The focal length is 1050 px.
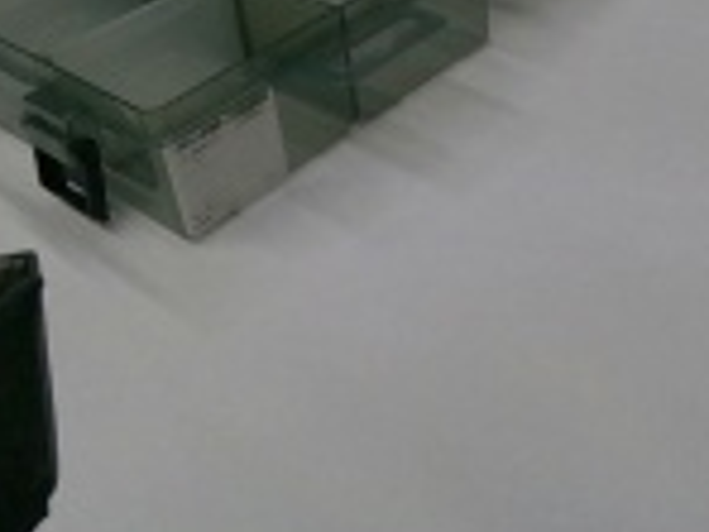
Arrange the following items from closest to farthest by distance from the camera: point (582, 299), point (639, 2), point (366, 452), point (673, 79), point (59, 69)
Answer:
1. point (366, 452)
2. point (582, 299)
3. point (59, 69)
4. point (673, 79)
5. point (639, 2)

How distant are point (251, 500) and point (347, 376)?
0.036m

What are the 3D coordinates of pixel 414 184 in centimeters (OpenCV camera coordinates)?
(1.7, -2.2, 28.4)

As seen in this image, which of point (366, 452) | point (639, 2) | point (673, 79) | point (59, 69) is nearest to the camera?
point (366, 452)

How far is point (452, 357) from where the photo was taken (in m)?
0.233

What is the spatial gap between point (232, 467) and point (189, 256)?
0.235 feet

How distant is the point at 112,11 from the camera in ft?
1.127

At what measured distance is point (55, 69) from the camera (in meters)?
0.269

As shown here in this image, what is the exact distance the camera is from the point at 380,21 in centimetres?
28.8

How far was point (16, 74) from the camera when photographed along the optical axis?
0.288 meters

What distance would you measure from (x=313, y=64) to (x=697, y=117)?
109 mm

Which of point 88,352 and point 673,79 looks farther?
point 673,79

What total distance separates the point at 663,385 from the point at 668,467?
2.1 centimetres

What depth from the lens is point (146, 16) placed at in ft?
0.967

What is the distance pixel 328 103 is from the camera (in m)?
0.291

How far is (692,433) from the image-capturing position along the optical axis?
20.7cm

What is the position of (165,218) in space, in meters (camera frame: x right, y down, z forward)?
(-0.049, -0.013, 0.281)

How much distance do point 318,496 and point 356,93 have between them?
0.129 metres

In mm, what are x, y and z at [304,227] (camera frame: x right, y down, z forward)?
(-13, -10, 276)

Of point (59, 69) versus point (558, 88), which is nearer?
point (59, 69)

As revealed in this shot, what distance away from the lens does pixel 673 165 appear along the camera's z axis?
272mm

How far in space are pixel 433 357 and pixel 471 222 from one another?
0.048 m

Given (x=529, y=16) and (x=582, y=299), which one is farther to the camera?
(x=529, y=16)
